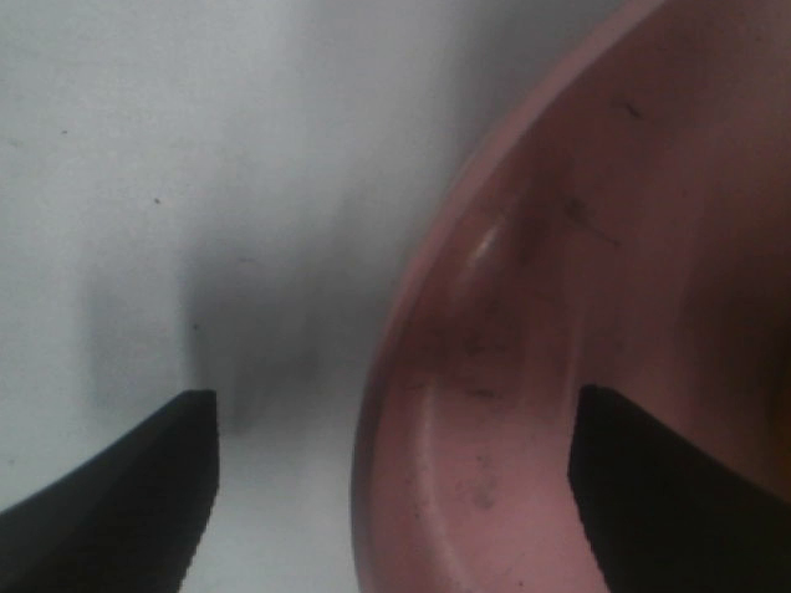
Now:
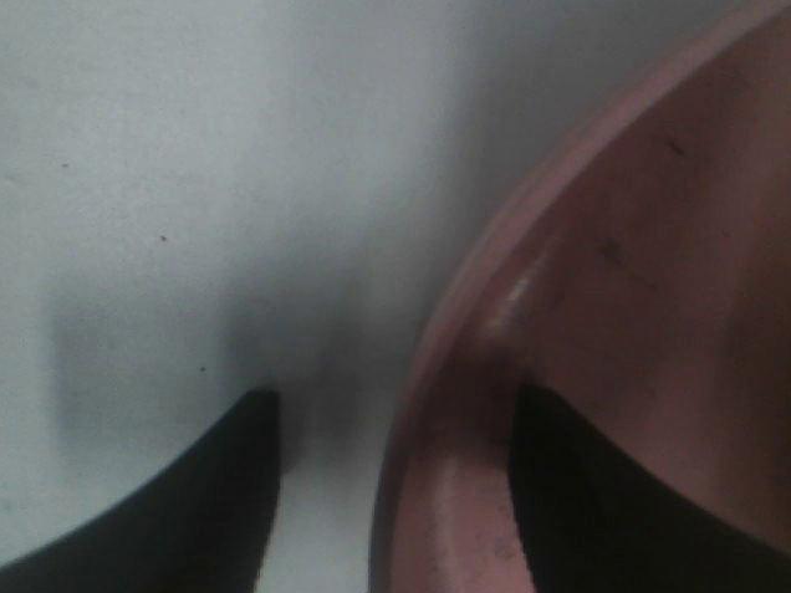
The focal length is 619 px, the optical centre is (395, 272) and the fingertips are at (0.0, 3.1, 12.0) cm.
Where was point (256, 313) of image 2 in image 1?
[245, 272]
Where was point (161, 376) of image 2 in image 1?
[162, 336]
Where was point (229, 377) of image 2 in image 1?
[220, 335]
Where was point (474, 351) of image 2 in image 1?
[442, 308]
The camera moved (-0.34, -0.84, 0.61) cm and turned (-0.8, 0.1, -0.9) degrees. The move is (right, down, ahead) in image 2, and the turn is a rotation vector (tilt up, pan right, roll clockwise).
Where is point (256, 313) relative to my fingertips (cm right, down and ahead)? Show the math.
In image 1: (245, 272)
Lens distortion: small
Corrected for the turn = (245, 272) rotated by (0.8, -0.1, 0.9) degrees = (244, 261)
Disparity in y = 261 - 313 = -52 px
Pixels from centre = 261 - 272 = -11 px
Depth = (focal length · move down - pixels from centre · move ahead) / disparity = (619 · (-0.84) - (-11) · 0.61) / (-52) = (-519.96 - (-6.71)) / (-52) = -513.25 / (-52) = 9.9 cm
Right of the camera = (x - centre x) · depth / focal length = (256 - 395) · 9.9 / 619 = -2.2 cm
Down from the camera = (y - centre y) · depth / focal length = (313 - 272) · 9.9 / 619 = 0.7 cm
From the fingertips = (right, down, depth) - fingertips = (-2.2, 0.7, 9.9) - (0.0, 3.1, 12.0) = (-2.2, -2.4, -2.1) cm
Between the fingers? no
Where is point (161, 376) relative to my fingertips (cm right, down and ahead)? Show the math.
In image 1: (162, 336)
Lens distortion: small
Corrected for the turn = (162, 336) rotated by (0.8, -0.1, 0.9) degrees = (160, 324)
Disparity in y = 324 - 376 = -52 px
Pixels from centre = 324 - 272 = 52 px
Depth = (focal length · move down - pixels from centre · move ahead) / disparity = (619 · (-0.84) - 52 · 0.61) / (-52) = (-519.96 - 31.72) / (-52) = -551.68 / (-52) = 10.6 cm
Right of the camera = (x - centre x) · depth / focal length = (161 - 395) · 10.6 / 619 = -4.0 cm
Down from the camera = (y - centre y) · depth / focal length = (376 - 272) · 10.6 / 619 = 1.8 cm
From the fingertips = (right, down, depth) - fingertips = (-4.0, 1.8, 10.6) - (0.0, 3.1, 12.0) = (-4.0, -1.3, -1.4) cm
Between the fingers? maybe
